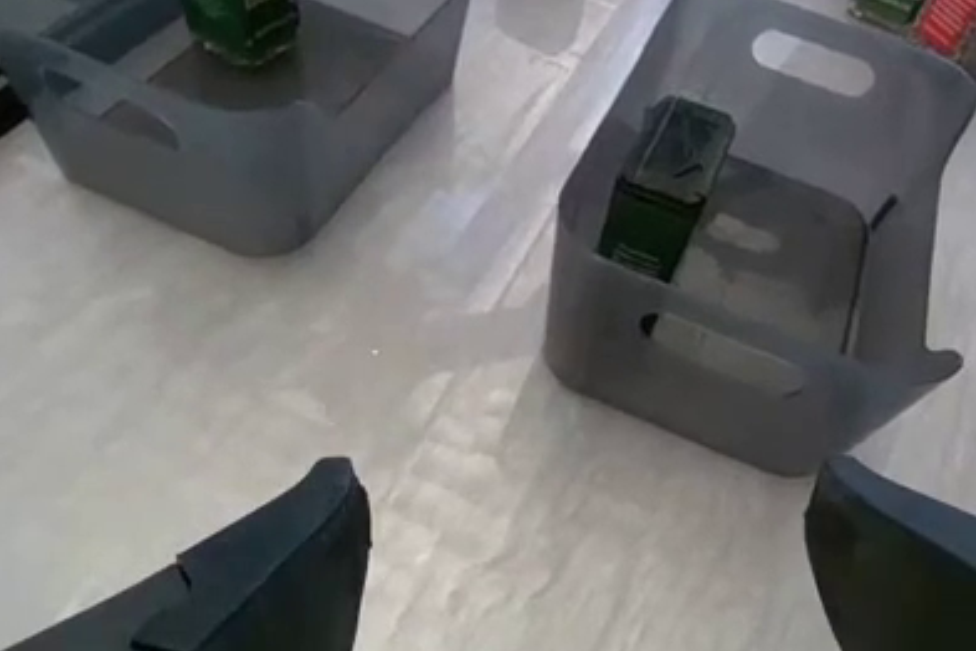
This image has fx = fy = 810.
* **measured fingertip distance to the black-topped jar at 666,180:** 18.7 cm
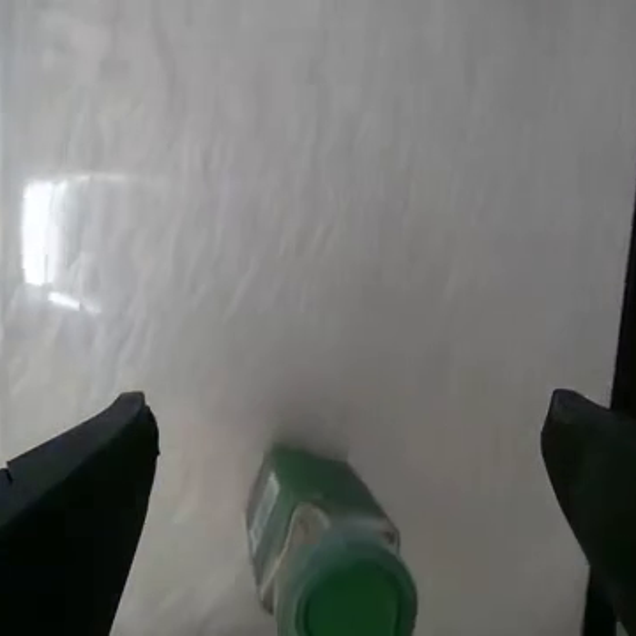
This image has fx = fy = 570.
* **measured fingertip distance to the green-capped jar at 325,564:** 9.9 cm
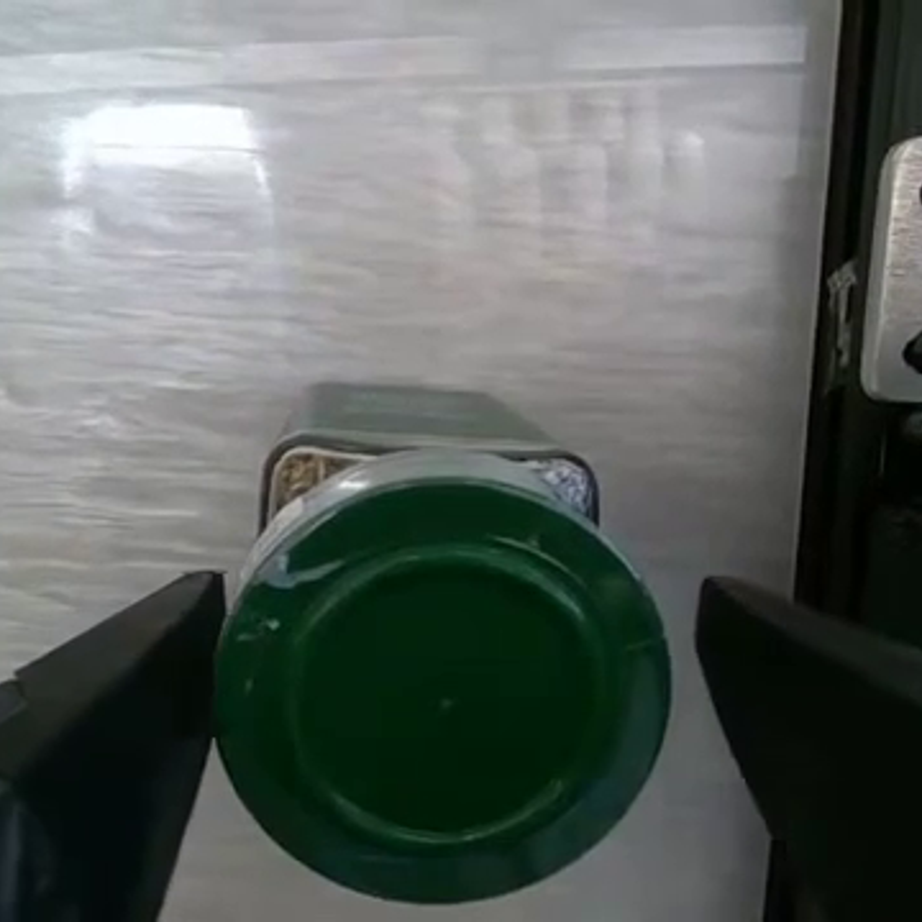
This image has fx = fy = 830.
* **measured fingertip distance to the black frame rail at 846,388:** 11.5 cm
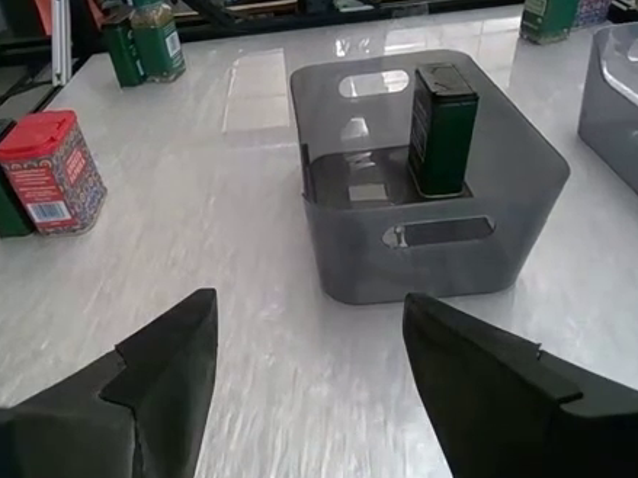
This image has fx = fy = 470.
* **measured fingertip distance to the red-topped tin at 48,169:** 29.9 cm
